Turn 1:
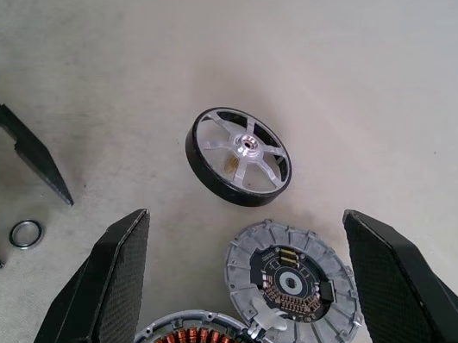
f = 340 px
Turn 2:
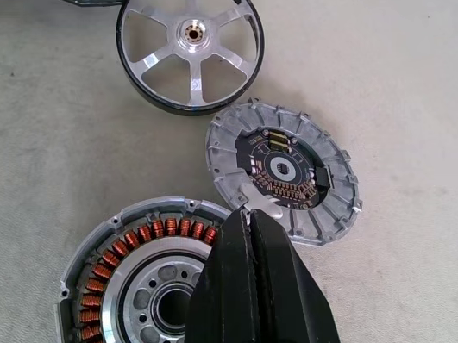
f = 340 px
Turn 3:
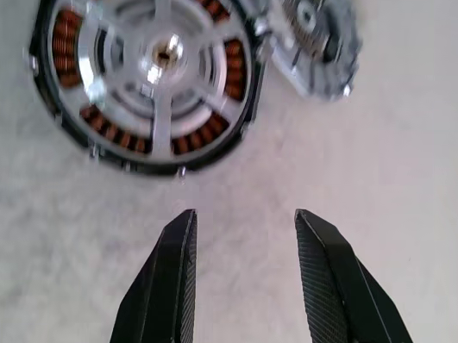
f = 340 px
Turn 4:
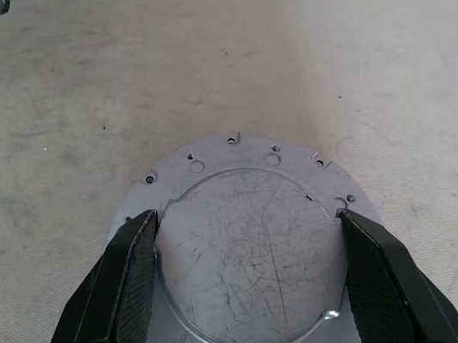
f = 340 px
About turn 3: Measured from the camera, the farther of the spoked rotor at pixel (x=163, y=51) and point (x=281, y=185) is point (x=281, y=185).
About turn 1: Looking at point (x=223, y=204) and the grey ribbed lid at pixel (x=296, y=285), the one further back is point (x=223, y=204).
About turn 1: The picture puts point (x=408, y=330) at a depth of 7.3 cm.
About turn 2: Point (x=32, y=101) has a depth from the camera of 17.4 cm.
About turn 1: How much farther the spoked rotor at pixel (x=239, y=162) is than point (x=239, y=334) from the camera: 5.2 cm.
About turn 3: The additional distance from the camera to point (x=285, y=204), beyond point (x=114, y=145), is 7.4 cm.
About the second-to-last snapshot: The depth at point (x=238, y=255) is 18.0 cm.
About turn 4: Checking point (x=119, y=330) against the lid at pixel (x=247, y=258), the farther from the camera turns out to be the lid at pixel (x=247, y=258).
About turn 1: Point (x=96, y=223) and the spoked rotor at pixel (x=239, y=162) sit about 10.4 cm from each other.
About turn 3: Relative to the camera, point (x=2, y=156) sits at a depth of 12.4 cm.
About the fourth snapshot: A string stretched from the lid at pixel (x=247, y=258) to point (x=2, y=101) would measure 13.7 cm.
